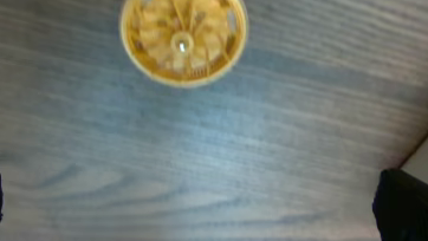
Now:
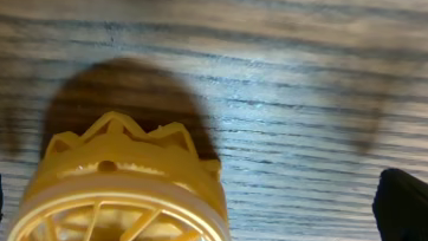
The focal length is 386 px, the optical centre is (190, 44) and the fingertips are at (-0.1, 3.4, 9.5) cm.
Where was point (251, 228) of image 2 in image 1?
[253, 62]
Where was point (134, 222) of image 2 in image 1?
out of view
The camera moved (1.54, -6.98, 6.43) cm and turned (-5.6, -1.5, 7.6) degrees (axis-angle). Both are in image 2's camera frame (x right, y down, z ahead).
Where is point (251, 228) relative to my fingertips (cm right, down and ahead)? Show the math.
Match in image 1: (253, 62)
Lens distortion: small
With the camera's turn undone = (253, 62) rotated by (5.6, 1.5, -7.6) degrees = (263, 15)
Parallax in y = 15 - 228 = -213 px
Pixels from centre = 15 - 44 = -29 px
Depth = (focal length · move down - pixels from centre · move ahead) / parallax = (386 · (-6.98) - (-29) · 6.43) / (-213) = (-2694.28 - (-186.47)) / (-213) = -2507.81 / (-213) = 11.8 cm
Right of the camera = (x - centre x) · depth / focal length = (251 - 190) · 11.8 / 386 = 1.9 cm
Down from the camera = (y - centre y) · depth / focal length = (228 - 44) · 11.8 / 386 = 5.6 cm
From the fingertips = (right, down, depth) - fingertips = (1.9, 5.6, 11.8) - (-0.1, 3.4, 9.5) = (2.0, 2.2, 2.3) cm
Would the fingertips close on that exact spot? no
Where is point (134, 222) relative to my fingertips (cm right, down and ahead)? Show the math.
Match in image 1: out of view, so can't triangulate
Depth by eye ≈ 8.0 cm
Right of the camera = (x - centre x) · depth / focal length = (134 - 190) · 8.0 / 386 = -1.2 cm
Down from the camera = (y - centre y) · depth / focal length = (222 - 44) · 8.0 / 386 = 3.7 cm
From the fingertips = (right, down, depth) - fingertips = (-1.2, 3.7, 8.0) - (-0.1, 3.4, 9.5) = (-1.1, 0.3, -1.5) cm
Would the fingertips close on that exact spot? yes
